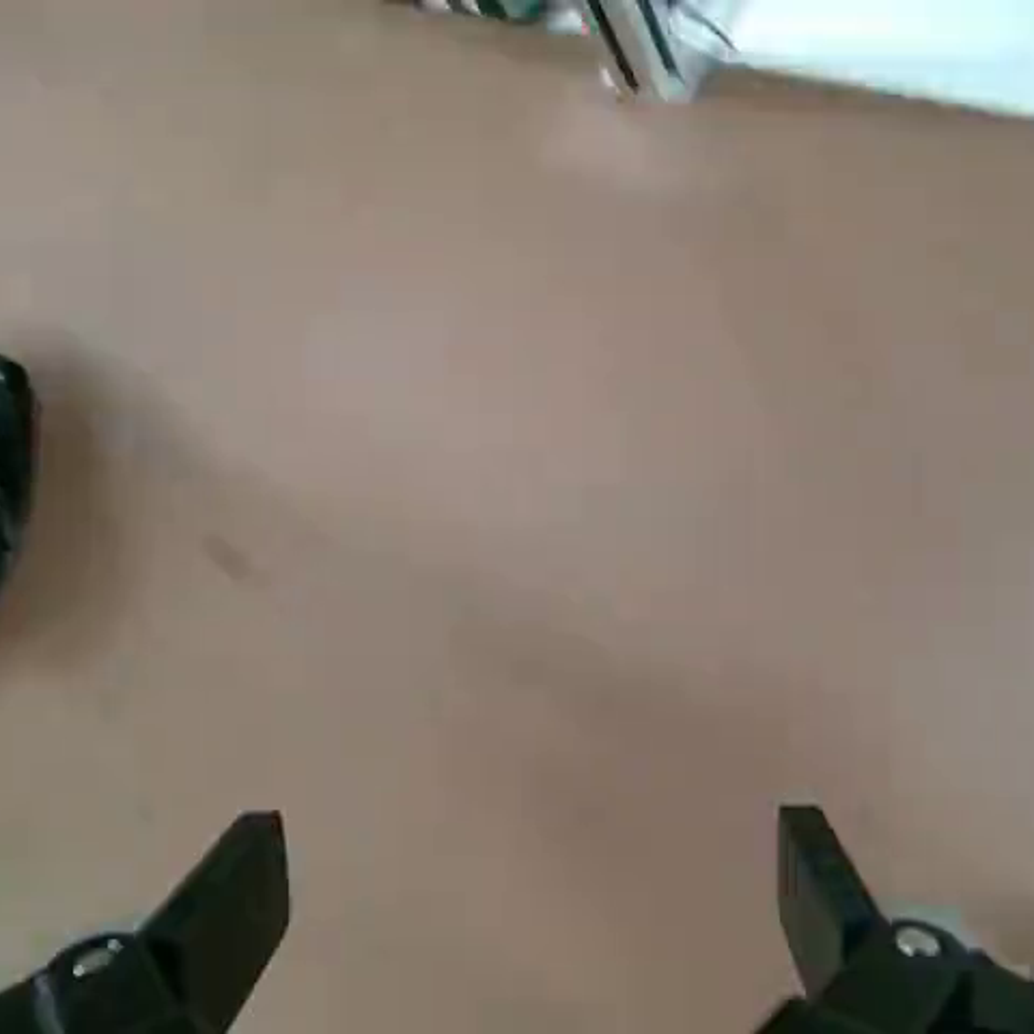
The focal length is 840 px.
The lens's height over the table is 50 cm.
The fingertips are 35 cm off the table.
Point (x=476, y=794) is 0 cm above the table.
